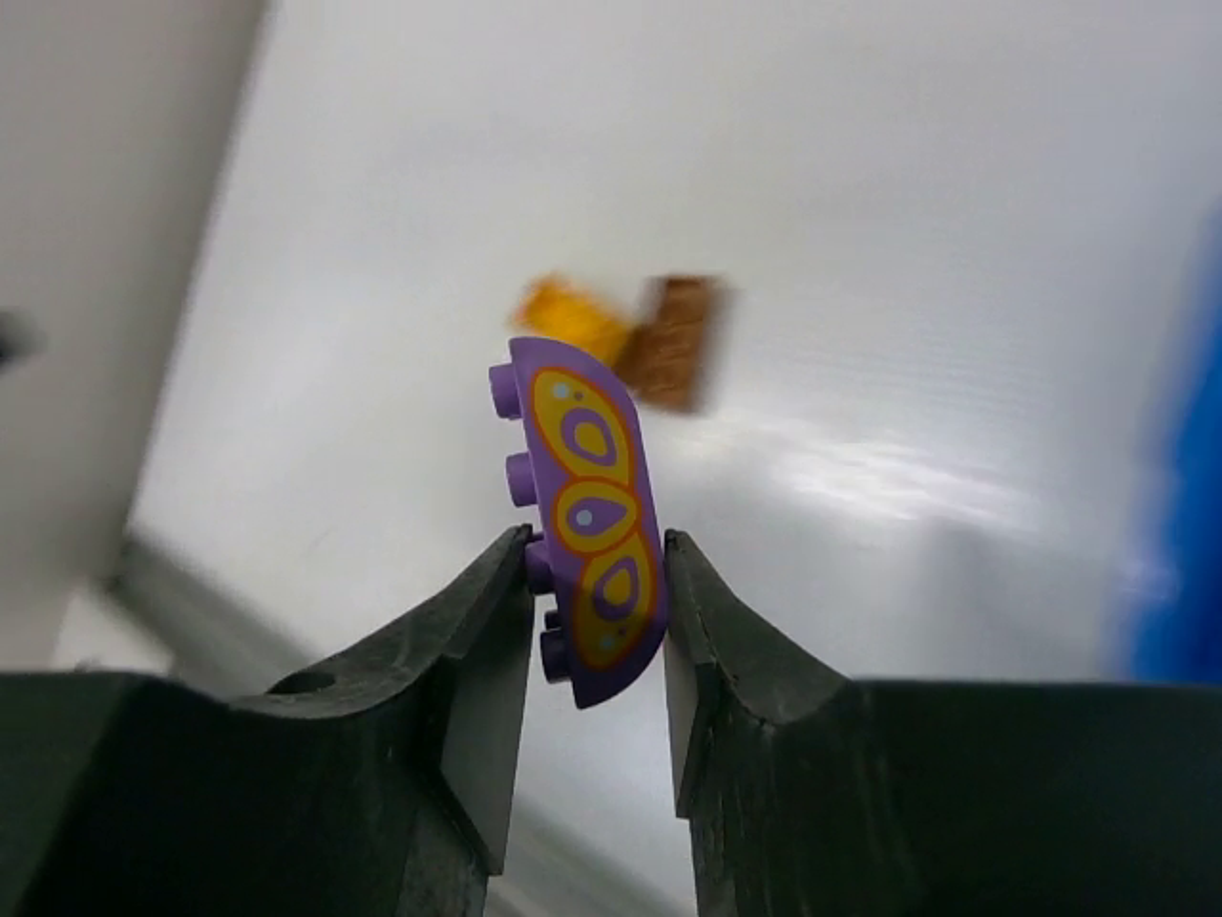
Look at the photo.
From this view, does the brown lego near column 663, row 358 appear wider than 8 centimeters?
A: No
B: Yes
A
Imagine sliding the yellow lego near column 558, row 310 to where the brown lego near column 663, row 358 is: how far left/right, up/down and forward/back does it go, by the camera's axes?
A: left by 5.1 centimeters / up by 2.7 centimeters / back by 2.4 centimeters
B: left by 5.1 centimeters / down by 2.7 centimeters / back by 2.4 centimeters
C: right by 5.1 centimeters / down by 2.7 centimeters / back by 2.4 centimeters
D: right by 5.1 centimeters / up by 2.7 centimeters / back by 2.4 centimeters
C
